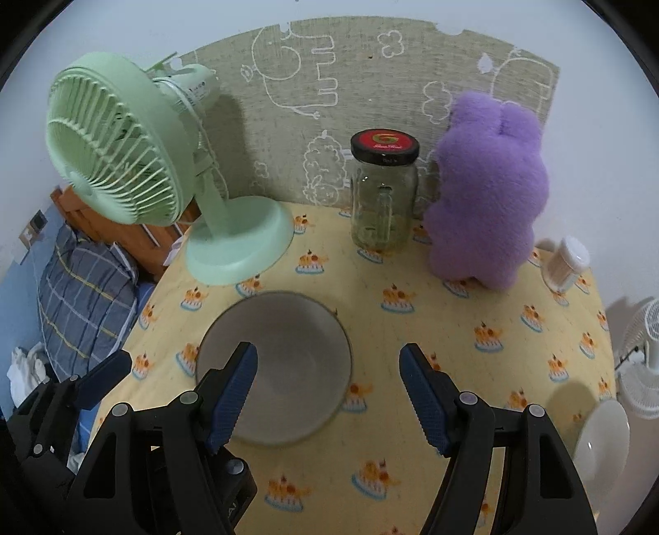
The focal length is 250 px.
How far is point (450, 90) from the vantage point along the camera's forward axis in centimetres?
19.9

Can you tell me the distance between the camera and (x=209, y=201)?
0.29m

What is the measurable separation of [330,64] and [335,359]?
0.31 meters

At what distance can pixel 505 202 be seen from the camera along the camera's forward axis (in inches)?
7.64

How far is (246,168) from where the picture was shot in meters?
0.37

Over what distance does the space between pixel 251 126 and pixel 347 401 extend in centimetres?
37.0

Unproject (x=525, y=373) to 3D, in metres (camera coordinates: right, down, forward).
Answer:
(0.221, 0.102, 0.205)

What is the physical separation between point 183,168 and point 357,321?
22.1cm

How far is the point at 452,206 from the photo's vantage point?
238 millimetres

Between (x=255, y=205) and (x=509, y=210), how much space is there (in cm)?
34.0

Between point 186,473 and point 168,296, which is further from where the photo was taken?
point 168,296

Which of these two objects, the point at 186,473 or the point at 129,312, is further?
the point at 129,312

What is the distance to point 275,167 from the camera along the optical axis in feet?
1.17

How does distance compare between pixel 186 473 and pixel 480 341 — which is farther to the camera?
pixel 480 341

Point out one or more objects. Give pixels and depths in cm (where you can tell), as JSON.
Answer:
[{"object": "lidded glass jar", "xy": [383, 194]}, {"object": "small toothpick container", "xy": [566, 264]}, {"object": "white bowl", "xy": [601, 440]}, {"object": "green desk fan", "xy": [144, 173], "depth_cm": 13.7}, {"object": "purple plush toy", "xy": [490, 194], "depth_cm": 19.8}, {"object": "grey bowl", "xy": [288, 350], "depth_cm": 21.3}]

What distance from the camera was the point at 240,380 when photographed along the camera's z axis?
0.09 meters

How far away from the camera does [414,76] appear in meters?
0.20

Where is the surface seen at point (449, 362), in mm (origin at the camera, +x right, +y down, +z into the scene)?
(125, 82, 229)
